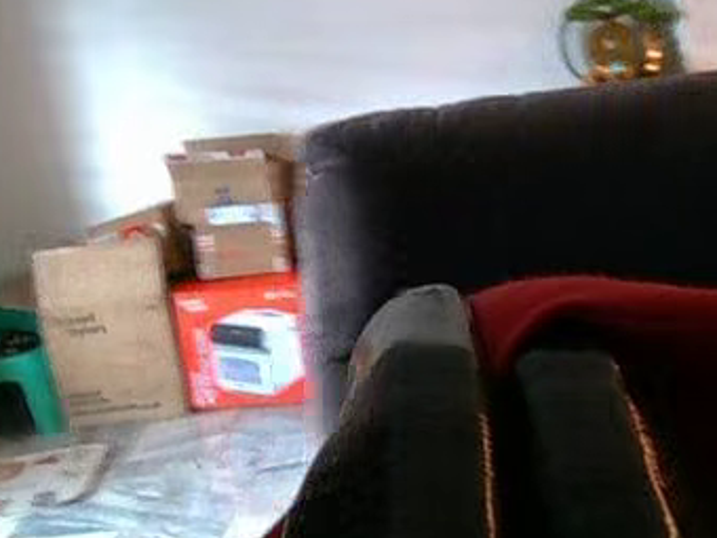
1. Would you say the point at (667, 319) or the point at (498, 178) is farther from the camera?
the point at (498, 178)
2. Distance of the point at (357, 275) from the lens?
It's 75.6 cm away.
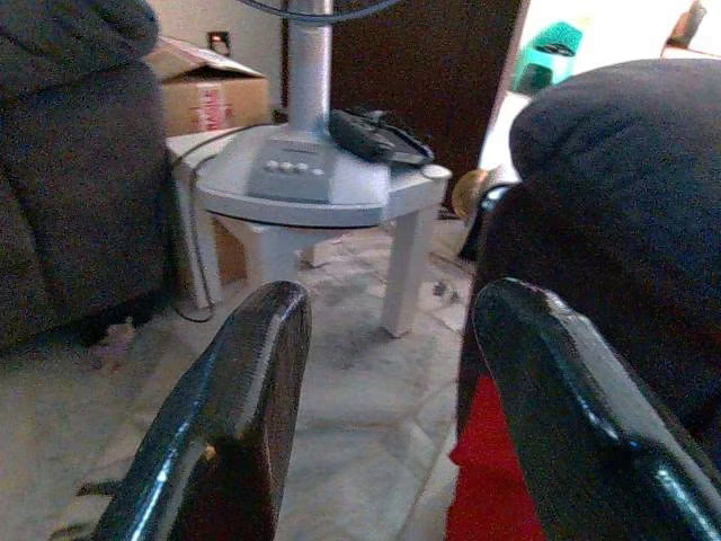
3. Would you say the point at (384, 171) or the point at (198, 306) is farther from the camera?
the point at (198, 306)
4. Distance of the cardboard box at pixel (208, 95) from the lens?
It's 79.1 cm away.
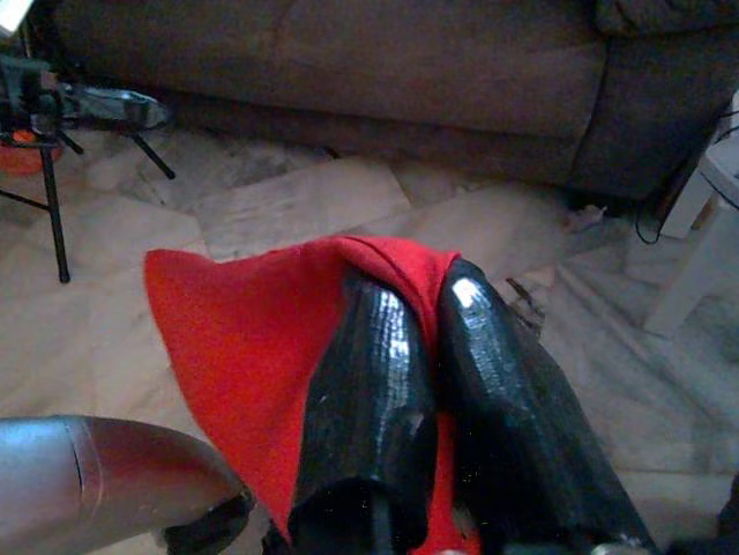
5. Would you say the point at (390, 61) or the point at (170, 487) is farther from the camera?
the point at (390, 61)
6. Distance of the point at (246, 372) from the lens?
It's 12.4 cm away.
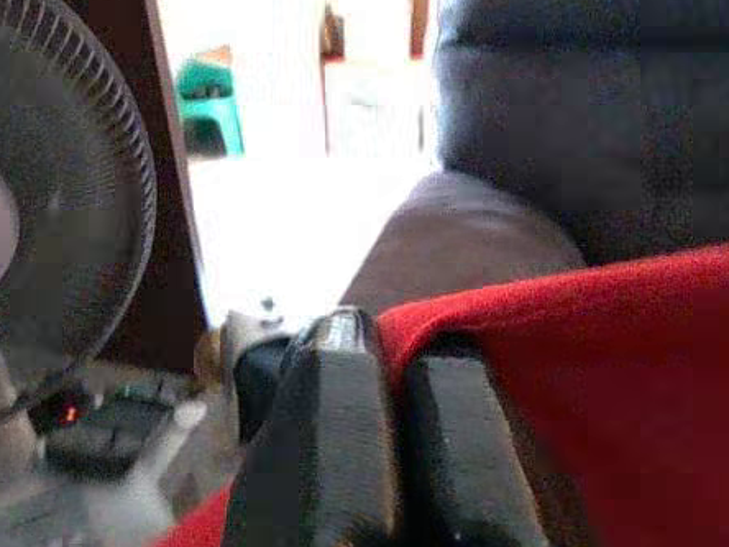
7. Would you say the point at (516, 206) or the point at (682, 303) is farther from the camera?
the point at (516, 206)
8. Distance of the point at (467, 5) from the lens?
It's 92.1 cm away.
